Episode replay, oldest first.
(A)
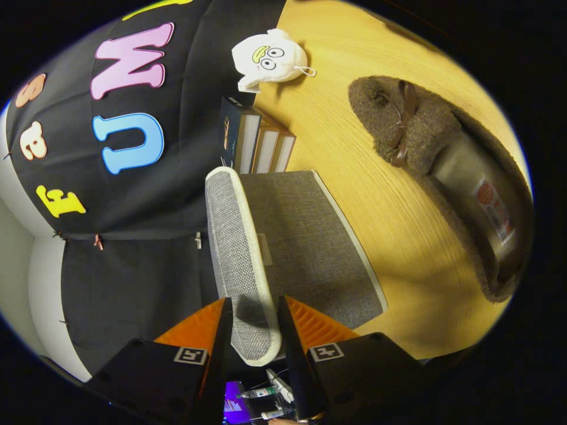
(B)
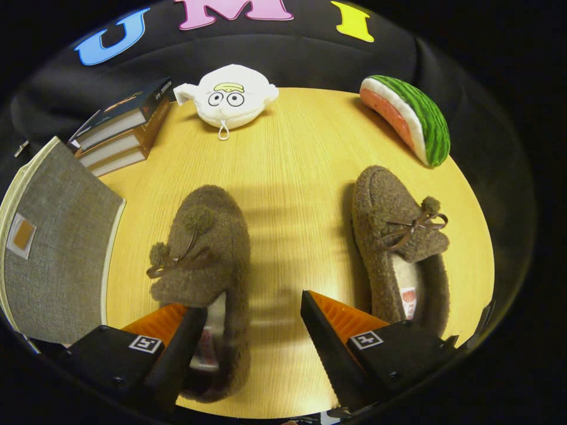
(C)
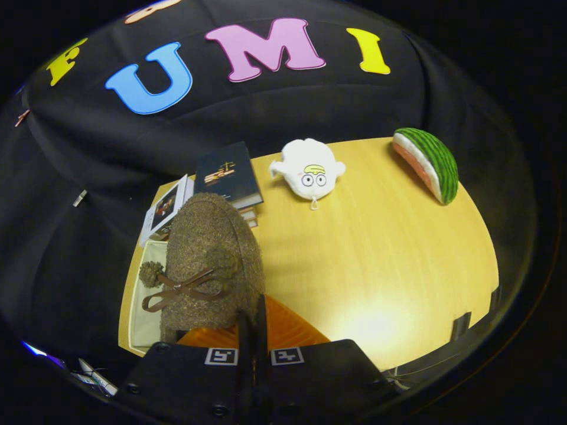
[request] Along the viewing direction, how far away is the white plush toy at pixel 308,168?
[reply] 474 mm
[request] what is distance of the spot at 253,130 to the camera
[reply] 713 mm
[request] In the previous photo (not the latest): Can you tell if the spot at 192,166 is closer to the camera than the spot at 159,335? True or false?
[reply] false
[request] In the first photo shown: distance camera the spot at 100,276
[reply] 694 mm
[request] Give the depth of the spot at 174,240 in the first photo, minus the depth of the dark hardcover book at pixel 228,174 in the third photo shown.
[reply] 536 mm
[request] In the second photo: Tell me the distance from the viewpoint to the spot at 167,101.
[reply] 376 mm
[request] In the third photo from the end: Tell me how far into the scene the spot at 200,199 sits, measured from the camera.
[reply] 993 mm
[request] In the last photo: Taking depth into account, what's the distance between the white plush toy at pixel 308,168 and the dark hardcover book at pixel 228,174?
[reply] 212 mm
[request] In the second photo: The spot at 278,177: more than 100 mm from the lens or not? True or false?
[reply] true
